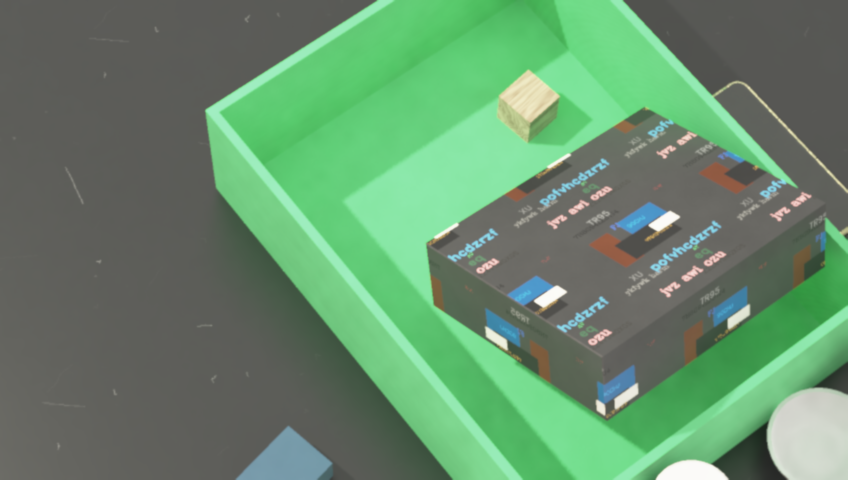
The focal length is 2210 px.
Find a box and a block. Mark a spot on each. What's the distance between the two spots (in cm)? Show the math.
Box: at (626, 259), depth ≈ 149.8 cm
Block: at (528, 106), depth ≈ 169.0 cm
Offset across the image ≈ 12.9 cm
Depth offset = 169.0 - 149.8 = 19.2 cm
Distance = √(offset across the image² + depth offset²) = √(12.9² + 19.2²) = 23.1 cm
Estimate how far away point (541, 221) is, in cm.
154.0
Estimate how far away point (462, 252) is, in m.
1.522
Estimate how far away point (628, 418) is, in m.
1.614
